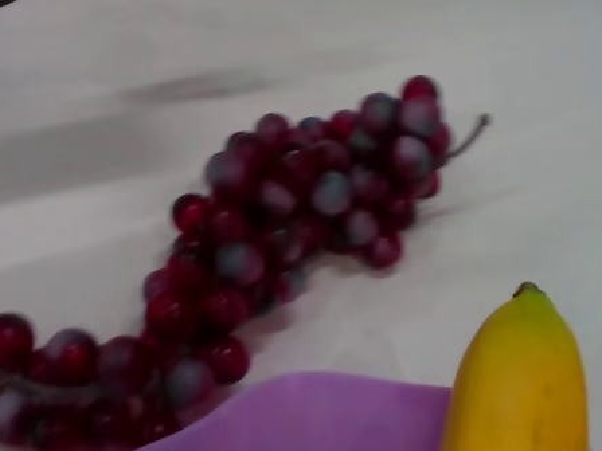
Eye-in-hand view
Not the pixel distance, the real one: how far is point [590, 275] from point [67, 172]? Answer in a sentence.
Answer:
My estimate is 25.2 centimetres.
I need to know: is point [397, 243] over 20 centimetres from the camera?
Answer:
yes
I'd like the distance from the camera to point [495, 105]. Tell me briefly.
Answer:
47.7 centimetres.
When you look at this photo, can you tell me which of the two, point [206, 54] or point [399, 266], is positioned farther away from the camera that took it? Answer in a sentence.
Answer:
My answer is point [206, 54].
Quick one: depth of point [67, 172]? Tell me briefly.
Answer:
38.7 centimetres or so.
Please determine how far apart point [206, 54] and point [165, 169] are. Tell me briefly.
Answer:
10.6 centimetres
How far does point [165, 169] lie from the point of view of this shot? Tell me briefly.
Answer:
39.8 centimetres from the camera.
